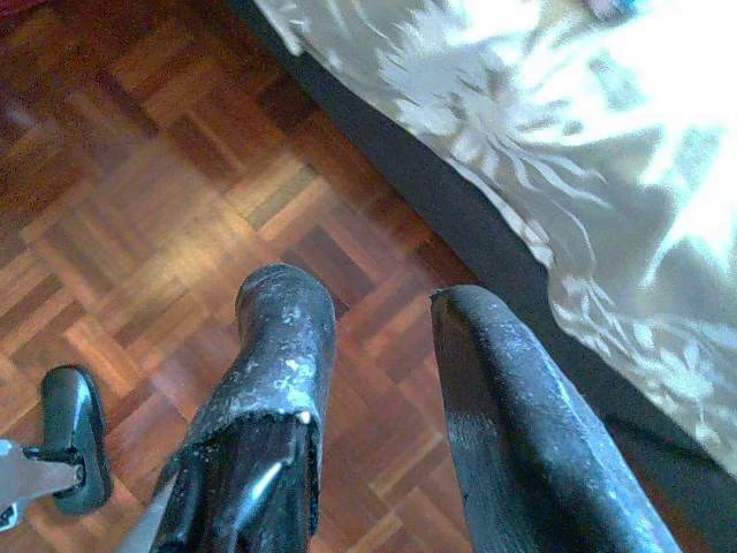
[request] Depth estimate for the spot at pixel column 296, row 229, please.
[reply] 68.6 centimetres
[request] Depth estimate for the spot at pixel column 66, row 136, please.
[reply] 67.8 centimetres
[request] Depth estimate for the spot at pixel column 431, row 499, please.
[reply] 69.0 centimetres
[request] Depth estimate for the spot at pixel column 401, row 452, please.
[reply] 68.9 centimetres
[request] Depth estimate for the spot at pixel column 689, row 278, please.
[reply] 29.9 centimetres
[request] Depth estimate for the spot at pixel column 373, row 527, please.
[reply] 69.1 centimetres
